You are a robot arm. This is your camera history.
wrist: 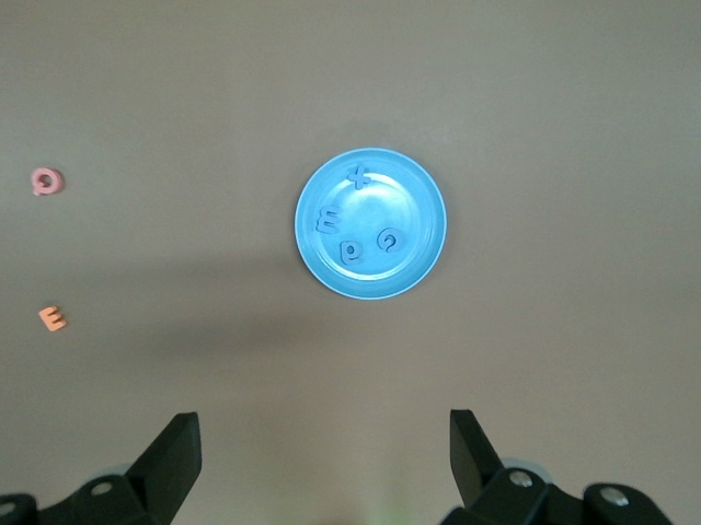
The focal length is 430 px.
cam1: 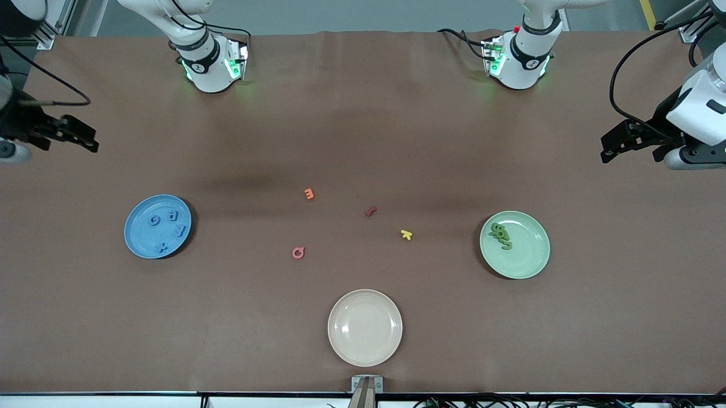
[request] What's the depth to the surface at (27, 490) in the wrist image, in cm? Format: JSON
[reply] {"answer_cm": 61.9}
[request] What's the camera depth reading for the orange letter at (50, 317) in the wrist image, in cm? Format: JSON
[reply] {"answer_cm": 56.9}
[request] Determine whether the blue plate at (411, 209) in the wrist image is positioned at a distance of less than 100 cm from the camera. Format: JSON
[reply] {"answer": true}
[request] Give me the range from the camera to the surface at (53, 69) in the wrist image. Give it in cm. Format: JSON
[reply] {"answer_cm": 52.3}
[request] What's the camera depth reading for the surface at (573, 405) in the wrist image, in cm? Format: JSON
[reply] {"answer_cm": 63.0}
